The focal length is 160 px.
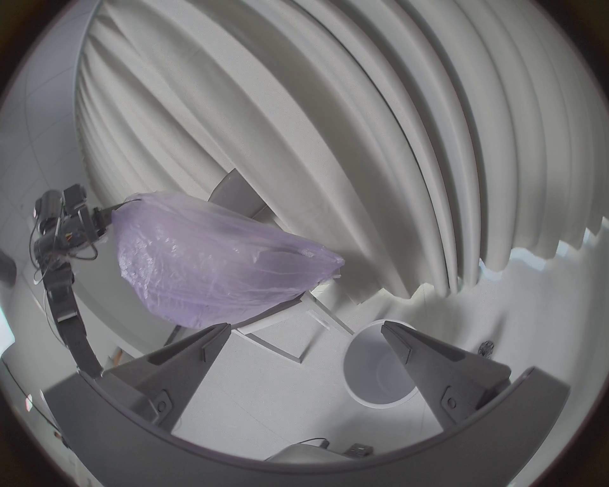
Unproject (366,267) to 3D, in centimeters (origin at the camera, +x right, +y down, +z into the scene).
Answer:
(25.5, 9.2, 63.7)

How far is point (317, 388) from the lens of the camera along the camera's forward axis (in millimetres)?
556

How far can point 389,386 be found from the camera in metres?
0.409

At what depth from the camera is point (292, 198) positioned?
478 mm

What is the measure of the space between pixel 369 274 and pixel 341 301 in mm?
259

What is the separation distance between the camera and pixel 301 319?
92.1 centimetres

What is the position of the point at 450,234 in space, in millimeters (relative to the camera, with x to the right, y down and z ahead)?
(364, -26, 323)

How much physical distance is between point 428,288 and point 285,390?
2.606ft

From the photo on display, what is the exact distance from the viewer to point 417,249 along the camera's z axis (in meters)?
0.477

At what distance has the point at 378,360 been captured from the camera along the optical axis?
19.13 inches

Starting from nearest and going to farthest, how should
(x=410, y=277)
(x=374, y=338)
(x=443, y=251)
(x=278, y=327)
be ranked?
(x=443, y=251), (x=374, y=338), (x=410, y=277), (x=278, y=327)

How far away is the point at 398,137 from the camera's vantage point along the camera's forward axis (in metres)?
0.247

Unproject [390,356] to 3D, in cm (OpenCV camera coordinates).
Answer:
(31.8, 41.1, 48.8)

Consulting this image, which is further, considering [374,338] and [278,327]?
[278,327]

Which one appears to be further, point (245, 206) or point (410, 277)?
point (245, 206)

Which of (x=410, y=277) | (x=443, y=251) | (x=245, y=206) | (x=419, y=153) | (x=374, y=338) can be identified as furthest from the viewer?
(x=245, y=206)

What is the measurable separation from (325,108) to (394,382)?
817 mm

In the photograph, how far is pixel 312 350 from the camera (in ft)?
2.346

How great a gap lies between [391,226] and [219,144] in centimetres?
53.7

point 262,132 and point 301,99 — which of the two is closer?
point 301,99

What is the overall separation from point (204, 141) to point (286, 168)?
1.529 ft

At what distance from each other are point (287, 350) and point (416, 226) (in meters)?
0.852

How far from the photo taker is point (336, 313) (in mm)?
802
